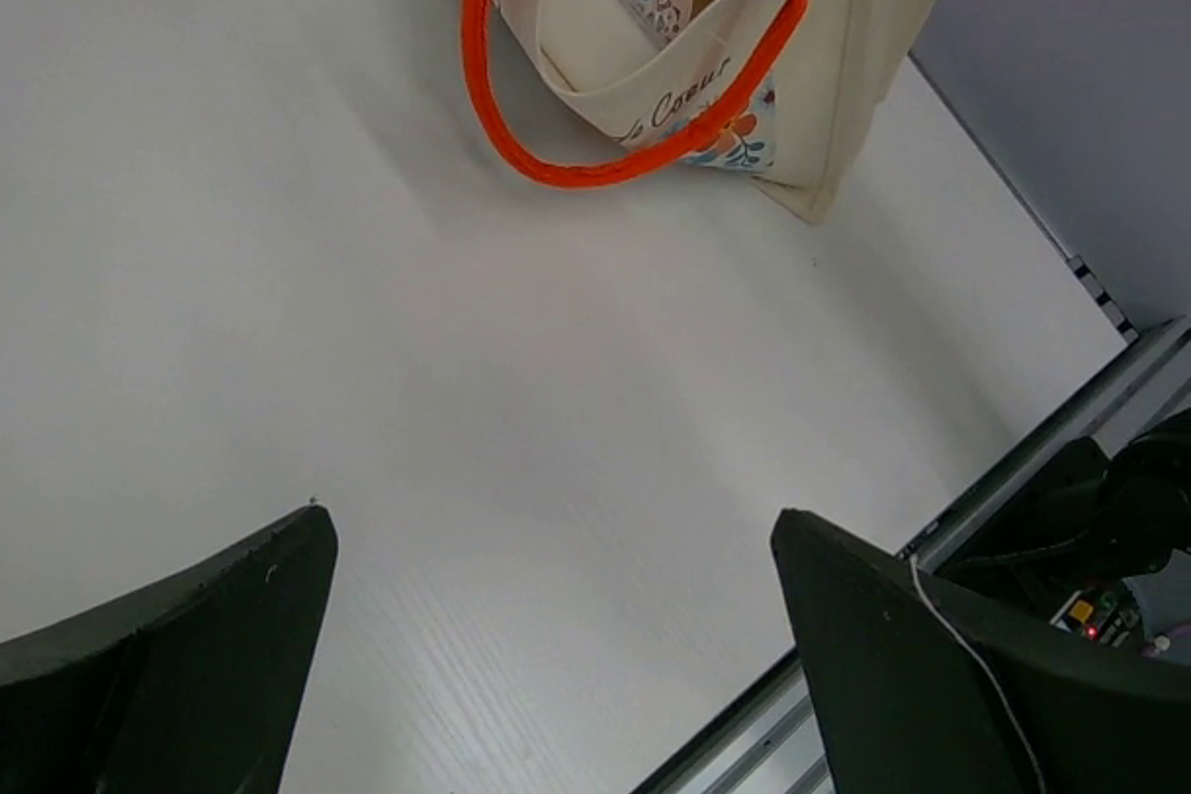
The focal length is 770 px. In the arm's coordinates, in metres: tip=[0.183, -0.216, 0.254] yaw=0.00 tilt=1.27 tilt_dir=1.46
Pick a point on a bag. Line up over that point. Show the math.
Bag: at (746, 96)
Spot straight below the gripper: (397, 650)
Offset right in the picture ≈ 0.134 m
Offset up in the picture ≈ 0.266 m
Picture right, in the arm's axes = (cos(yaw), sin(yaw)) = (cos(0.00), sin(0.00)) = (1.000, 0.000)
Picture up, in the arm's axes = (-sin(yaw), cos(yaw)) = (0.000, 1.000)
Move = offset right × picture right + offset up × picture up = 0.134 × (1.000, 0.000) + 0.266 × (0.000, 1.000) = (0.134, 0.266) m
Goal = tip + move = (0.183, -0.216) + (0.134, 0.266) = (0.317, 0.050) m
Distance to move = √(0.134² + 0.266²) = 0.298 m
Already lined up (within 0.02 m)? 0.298 ≥ 0.02, so no
